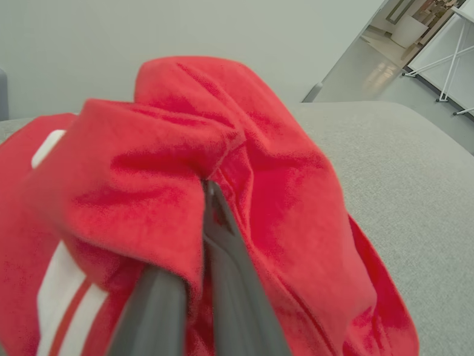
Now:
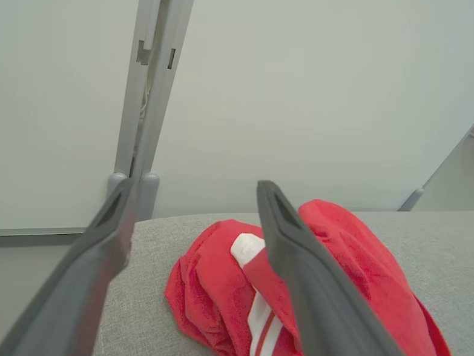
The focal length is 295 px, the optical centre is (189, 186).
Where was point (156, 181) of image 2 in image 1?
[2, 78]
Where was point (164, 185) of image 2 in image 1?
[14, 84]
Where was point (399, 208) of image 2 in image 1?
[302, 100]
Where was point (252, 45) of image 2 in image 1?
out of view
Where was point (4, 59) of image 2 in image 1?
out of view
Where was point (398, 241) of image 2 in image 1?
[303, 133]
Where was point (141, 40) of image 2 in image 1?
out of view
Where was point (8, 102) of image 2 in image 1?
out of view
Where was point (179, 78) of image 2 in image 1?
out of view
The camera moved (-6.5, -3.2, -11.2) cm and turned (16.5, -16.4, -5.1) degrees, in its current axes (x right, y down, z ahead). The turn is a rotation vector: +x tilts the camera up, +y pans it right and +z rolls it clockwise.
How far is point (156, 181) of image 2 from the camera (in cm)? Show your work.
Same point in image 1: (2, 78)
Lens distortion: too large to triangulate
Depth ≈ 66.1 cm
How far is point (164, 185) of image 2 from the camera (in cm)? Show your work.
Same point in image 1: (14, 84)
Lens distortion: small
With the camera's turn undone = (14, 84) rotated by (-16.5, 16.4, 5.1) degrees = (125, 170)
Parallax in x = 125 − 164 = -39 px
Pixels from centre = 125 − 189 = -64 px
Depth = (focal length × move right − pixels from centre × move ahead) / parallax = (295 × (-6.5) − (-64) × (-11.2)) / (-39) = (-1917.5 − 716.8) / (-39) = -2634.3 / (-39) = 67.5 cm
